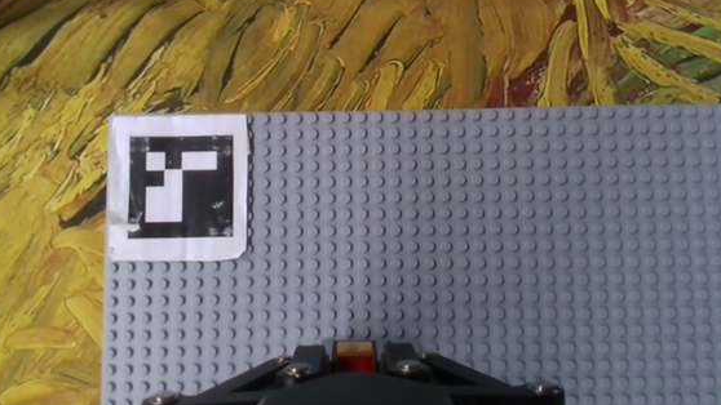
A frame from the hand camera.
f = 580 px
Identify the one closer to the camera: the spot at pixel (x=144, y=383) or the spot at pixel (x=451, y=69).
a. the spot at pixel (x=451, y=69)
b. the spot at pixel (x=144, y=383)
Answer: b.
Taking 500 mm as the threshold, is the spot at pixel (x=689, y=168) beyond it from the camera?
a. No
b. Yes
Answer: a.
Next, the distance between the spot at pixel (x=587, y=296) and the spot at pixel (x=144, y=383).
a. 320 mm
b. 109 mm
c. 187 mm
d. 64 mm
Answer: c.
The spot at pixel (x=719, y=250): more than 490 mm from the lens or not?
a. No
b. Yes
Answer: a.
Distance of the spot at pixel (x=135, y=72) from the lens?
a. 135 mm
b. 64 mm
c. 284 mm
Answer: c.
